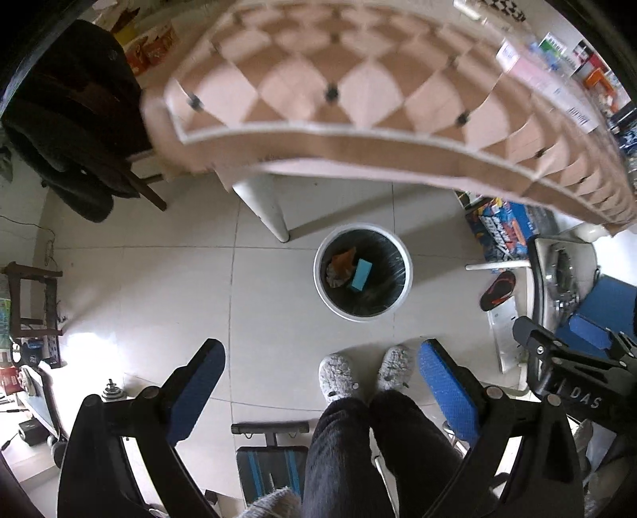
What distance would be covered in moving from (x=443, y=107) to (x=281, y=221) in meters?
0.528

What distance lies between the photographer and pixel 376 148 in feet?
0.673

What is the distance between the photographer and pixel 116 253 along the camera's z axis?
0.842 metres

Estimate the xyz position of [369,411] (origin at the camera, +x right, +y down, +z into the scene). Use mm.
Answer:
(152, 433, 651)

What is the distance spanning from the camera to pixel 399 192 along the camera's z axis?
0.883 m

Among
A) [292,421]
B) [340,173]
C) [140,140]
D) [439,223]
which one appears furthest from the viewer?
[439,223]

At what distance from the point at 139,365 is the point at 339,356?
2.845ft

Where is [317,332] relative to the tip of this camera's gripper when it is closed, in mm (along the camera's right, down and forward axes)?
(-9, 173, 686)

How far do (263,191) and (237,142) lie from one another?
22.7 cm

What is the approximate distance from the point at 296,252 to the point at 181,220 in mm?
504

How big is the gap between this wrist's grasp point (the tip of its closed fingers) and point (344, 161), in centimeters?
17.6

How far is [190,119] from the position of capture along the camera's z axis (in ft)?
0.535

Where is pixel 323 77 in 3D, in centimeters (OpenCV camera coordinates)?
(0.2, -14.7, 14.2)

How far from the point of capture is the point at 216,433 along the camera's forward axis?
29.85 inches

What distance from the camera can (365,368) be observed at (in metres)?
0.802

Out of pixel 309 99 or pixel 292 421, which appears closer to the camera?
pixel 309 99

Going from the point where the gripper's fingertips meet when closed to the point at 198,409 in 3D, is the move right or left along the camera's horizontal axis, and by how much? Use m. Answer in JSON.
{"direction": "left", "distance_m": 0.053}

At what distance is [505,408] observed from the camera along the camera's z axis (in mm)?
58

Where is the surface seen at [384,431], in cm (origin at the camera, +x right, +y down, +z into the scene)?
(16.8, 41.8, 52.0)

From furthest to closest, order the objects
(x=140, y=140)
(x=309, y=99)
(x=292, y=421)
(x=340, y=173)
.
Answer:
(x=292, y=421) > (x=140, y=140) > (x=340, y=173) > (x=309, y=99)

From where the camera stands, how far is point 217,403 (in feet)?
2.549

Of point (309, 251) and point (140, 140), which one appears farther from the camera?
point (309, 251)

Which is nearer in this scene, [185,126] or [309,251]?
[185,126]

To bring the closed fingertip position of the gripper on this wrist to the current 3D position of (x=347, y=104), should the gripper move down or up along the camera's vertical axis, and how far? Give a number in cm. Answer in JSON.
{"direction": "up", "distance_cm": 16.9}

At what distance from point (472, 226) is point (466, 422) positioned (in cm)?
101.1

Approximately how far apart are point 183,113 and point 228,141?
0.054 m

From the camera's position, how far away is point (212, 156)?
207mm
